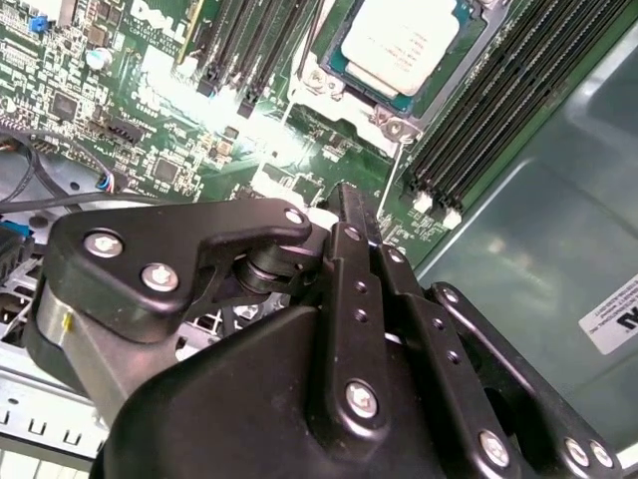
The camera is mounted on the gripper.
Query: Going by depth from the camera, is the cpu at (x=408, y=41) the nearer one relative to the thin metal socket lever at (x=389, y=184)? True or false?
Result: True
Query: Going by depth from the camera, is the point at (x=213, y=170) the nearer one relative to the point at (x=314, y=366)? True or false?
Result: False
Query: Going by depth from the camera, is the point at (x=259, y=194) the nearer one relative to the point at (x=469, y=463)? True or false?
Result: False
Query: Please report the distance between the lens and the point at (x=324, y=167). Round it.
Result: 22 cm
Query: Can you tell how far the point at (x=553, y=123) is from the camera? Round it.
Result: 20 cm
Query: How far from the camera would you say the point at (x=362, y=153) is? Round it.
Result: 22 cm
